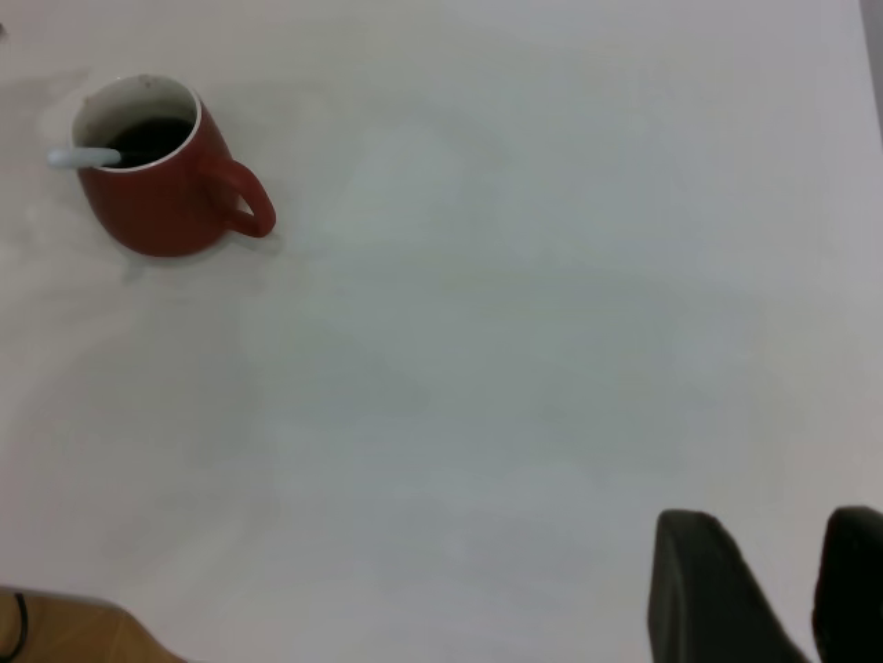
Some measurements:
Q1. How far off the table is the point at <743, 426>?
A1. 0.000 metres

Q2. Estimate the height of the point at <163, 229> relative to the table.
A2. 0.036 metres

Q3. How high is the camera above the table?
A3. 0.477 metres

